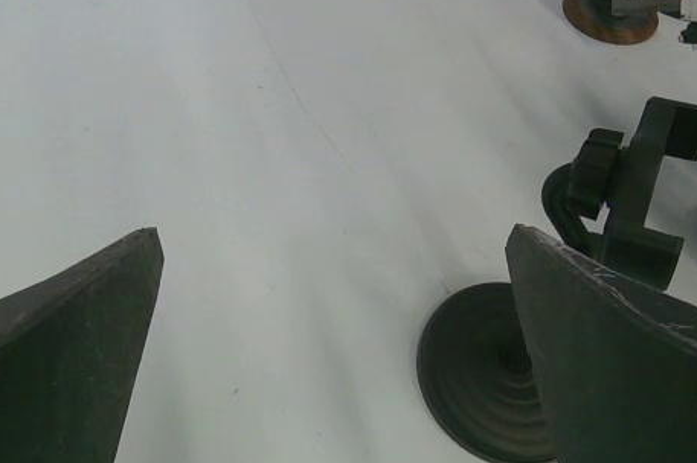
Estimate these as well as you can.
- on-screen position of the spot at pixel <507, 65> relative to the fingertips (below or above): Above.
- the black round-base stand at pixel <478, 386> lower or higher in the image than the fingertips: Lower.
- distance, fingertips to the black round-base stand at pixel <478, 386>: 25.2 centimetres.
